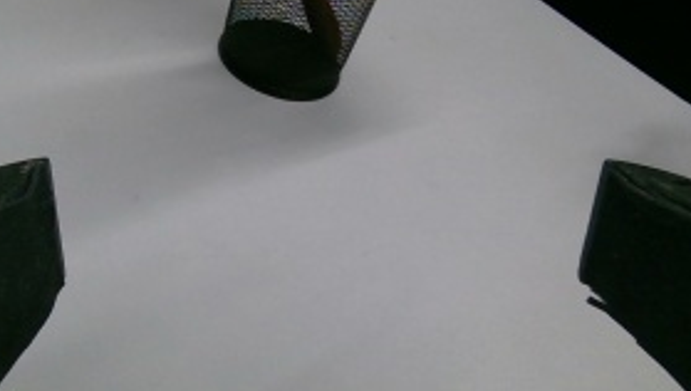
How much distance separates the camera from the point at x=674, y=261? 0.080 metres
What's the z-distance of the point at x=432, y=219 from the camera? 0.305 metres
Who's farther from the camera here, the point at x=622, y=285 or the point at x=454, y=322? the point at x=454, y=322
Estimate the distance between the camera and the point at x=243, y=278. 0.231 metres
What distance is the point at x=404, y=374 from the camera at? 0.231 metres
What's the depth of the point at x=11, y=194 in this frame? 0.072 metres
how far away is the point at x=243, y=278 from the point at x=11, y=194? 0.162 metres
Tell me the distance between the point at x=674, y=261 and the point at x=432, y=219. 0.225 metres
